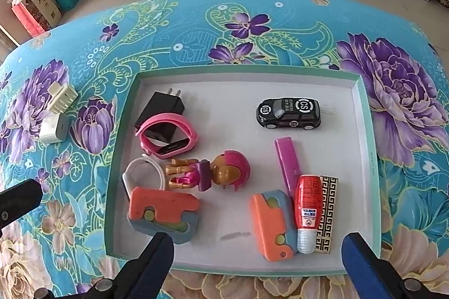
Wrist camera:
Q: Which way should the red tube slide to get farther from the centre of the photo, right or left?
1. right 2. left
A: 1.
Q: Counting the black charger and the purple comb, how many lie further left in the image than the purple comb: one or none?
1. none 2. one
A: 2.
Q: Which way should the red tube slide to get closer to the centre of the photo, left or right?
1. right 2. left
A: 2.
Q: Is a rightward sweep from the image centre the one that risks meeting the patterned card near (327, 215)?
1. no 2. yes
A: 2.
Q: If the arm swaps the places of the patterned card near (327, 215) and the pink watch, which way does the pink watch travel in the image, left or right?
1. right 2. left
A: 1.
